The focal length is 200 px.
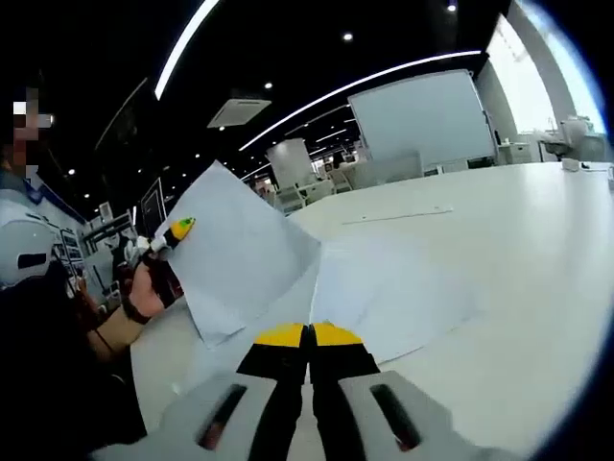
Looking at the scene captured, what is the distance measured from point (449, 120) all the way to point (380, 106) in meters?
0.462

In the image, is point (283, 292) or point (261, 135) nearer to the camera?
point (283, 292)

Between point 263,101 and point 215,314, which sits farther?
point 263,101

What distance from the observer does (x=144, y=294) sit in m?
0.260

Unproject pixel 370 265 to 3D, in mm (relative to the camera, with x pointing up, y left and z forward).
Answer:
(-48, -93, 286)

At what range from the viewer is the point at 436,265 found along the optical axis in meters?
0.218

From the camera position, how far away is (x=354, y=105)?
1.115 metres

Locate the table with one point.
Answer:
(537, 288)

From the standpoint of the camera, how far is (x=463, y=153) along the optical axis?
0.910m

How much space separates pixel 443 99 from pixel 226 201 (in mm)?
1346

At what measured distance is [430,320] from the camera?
0.483 feet

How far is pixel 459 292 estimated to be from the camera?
15.9 centimetres

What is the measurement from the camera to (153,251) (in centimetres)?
27.9

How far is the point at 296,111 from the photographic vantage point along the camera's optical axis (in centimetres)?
409.8

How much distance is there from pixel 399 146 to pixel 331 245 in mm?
1041

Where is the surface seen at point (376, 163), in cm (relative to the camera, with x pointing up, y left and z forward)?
(41.5, -41.1, 110.6)

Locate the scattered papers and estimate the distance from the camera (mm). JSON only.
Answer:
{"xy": [385, 303], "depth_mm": 196}

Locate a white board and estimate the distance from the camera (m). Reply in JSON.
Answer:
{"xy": [423, 115], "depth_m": 0.945}

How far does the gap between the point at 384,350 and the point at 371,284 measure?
0.349 feet

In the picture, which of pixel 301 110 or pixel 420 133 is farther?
pixel 301 110
